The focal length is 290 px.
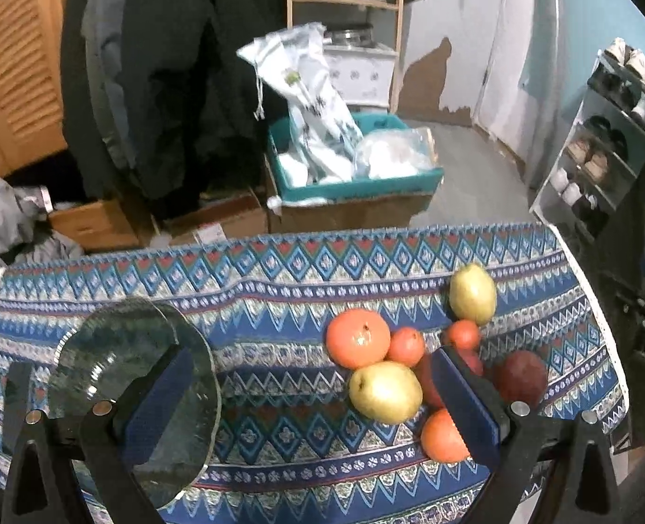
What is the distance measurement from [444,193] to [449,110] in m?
0.870

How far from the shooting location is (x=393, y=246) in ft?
1.297

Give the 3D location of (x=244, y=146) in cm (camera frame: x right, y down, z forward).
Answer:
(-17.4, -26.1, 59.6)

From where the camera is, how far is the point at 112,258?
349 millimetres

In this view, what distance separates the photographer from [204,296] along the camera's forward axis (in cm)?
34.1

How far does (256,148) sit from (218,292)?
396 mm

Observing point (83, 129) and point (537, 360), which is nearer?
point (537, 360)

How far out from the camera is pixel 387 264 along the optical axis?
0.387m

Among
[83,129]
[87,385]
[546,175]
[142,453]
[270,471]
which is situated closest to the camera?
[142,453]

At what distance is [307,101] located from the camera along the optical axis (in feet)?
1.565

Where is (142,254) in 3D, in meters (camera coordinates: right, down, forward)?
(-0.259, -0.010, 0.359)

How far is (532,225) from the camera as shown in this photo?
0.440m

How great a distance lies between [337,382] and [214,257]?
225 millimetres

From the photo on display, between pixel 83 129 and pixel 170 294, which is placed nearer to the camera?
pixel 170 294

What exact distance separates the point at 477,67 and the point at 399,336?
186.9 cm

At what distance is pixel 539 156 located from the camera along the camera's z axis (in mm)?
1126

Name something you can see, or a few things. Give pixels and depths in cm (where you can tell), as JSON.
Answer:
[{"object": "shoe rack", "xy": [603, 144]}, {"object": "red apple", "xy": [521, 376], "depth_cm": 25.1}, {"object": "cloth-covered table", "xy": [265, 285], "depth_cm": 33.5}, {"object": "clear glass plate", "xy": [134, 369]}]

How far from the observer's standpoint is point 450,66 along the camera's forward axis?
1.310 meters
